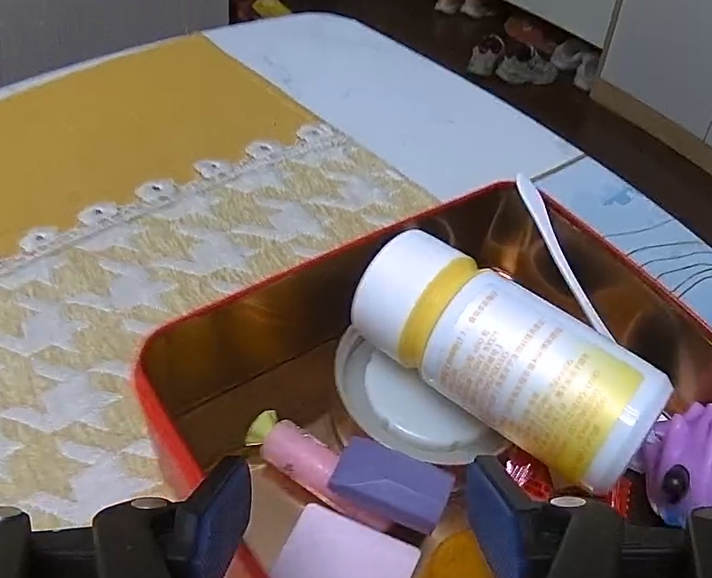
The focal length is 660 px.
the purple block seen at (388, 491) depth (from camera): 20.1 cm.
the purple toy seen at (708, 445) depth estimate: 20.1 cm.
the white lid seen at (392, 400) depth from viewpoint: 23.4 cm.
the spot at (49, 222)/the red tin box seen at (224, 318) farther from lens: The spot at (49, 222).
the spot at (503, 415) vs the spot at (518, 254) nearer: The spot at (503, 415).
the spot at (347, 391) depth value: 23.2 cm.
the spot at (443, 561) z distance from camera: 17.6 cm.
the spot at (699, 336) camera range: 23.1 cm.
